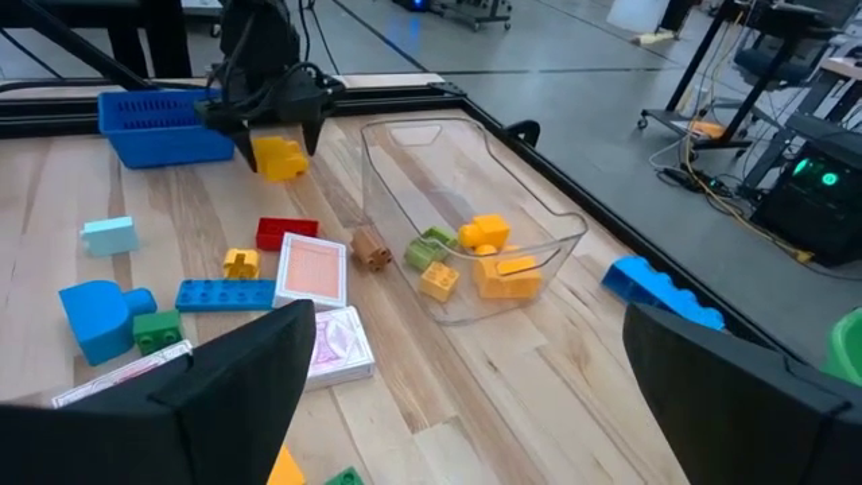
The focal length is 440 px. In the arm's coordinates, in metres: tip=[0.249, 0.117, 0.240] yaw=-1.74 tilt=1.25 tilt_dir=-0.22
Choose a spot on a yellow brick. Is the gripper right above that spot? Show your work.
Yellow brick: at (438, 280)
Going straight down, the gripper lands: below the image
Error right in the image ≈ 0.026 m
Error up in the image ≈ 0.232 m
Image right, in the arm's axes = (cos(yaw), sin(yaw)) = (cos(-1.74), sin(-1.74)) = (-0.168, -0.986)
Image up, in the arm's axes = (-sin(yaw), cos(yaw)) = (0.986, -0.168)
Move = error right * image right + error up * image up = 0.026 * (-0.168, -0.986) + 0.232 * (0.986, -0.168) = (0.224, -0.065) m
Target = tip + move = (0.249, 0.117) + (0.224, -0.065) = (0.473, 0.052) m
Length of the move = sqrt(0.224^2 + (-0.065)^2) = 0.233 m
Lined up (within 0.02 m)? 0.233 >= 0.02, so no
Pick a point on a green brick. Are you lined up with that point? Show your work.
Green brick: at (156, 329)
Going straight down, the gripper lands: below the image
Error right in the image ≈ -0.198 m
Error up in the image ≈ 0.152 m
Image right, in the arm's axes = (cos(yaw), sin(yaw)) = (cos(-1.74), sin(-1.74)) = (-0.168, -0.986)
Image up, in the arm's axes = (-sin(yaw), cos(yaw)) = (0.986, -0.168)
Move = error right * image right + error up * image up = -0.198 * (-0.168, -0.986) + 0.152 * (0.986, -0.168) = (0.183, 0.170) m
Target = tip + move = (0.249, 0.117) + (0.183, 0.170) = (0.432, 0.287) m
Length of the move = sqrt(0.183^2 + 0.170^2) = 0.250 m
Lined up (within 0.02 m)? 0.250 >= 0.02, so no
